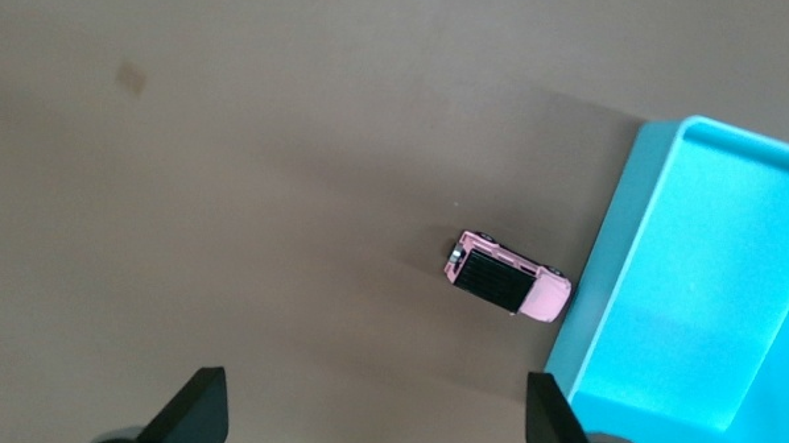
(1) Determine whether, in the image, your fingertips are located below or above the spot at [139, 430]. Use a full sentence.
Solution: The fingertips appear above the spot at [139, 430] in the image.
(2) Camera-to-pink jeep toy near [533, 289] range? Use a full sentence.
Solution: The camera is separated from the pink jeep toy near [533, 289] by 0.494 metres.
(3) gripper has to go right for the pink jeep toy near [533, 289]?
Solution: Yes.
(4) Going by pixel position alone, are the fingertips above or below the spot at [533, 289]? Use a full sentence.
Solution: The fingertips appear below the spot at [533, 289] in the image.
